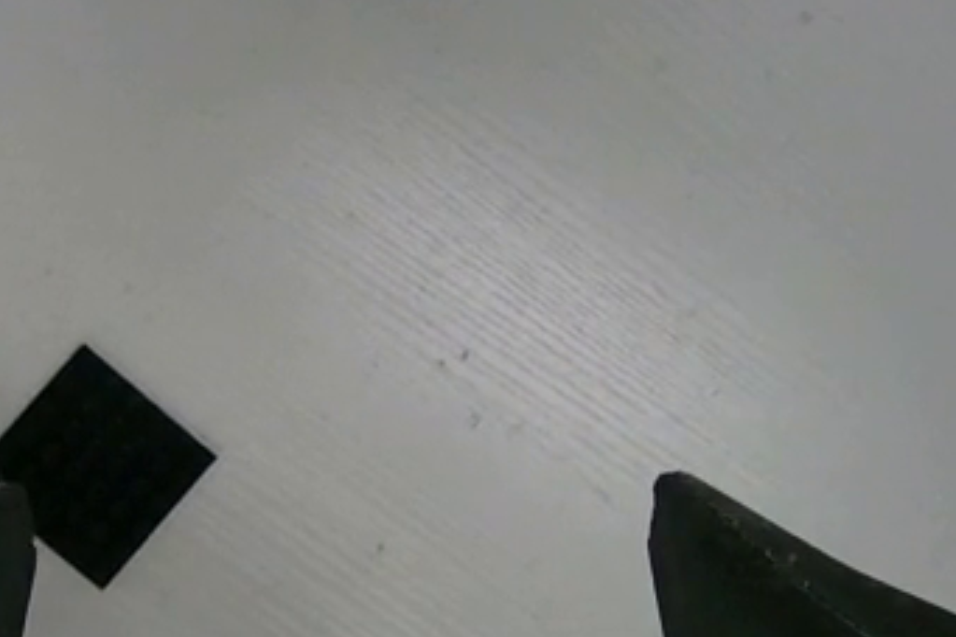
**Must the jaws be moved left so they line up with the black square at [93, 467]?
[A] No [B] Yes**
B

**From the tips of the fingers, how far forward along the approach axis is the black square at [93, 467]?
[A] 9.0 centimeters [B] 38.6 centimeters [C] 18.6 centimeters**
A

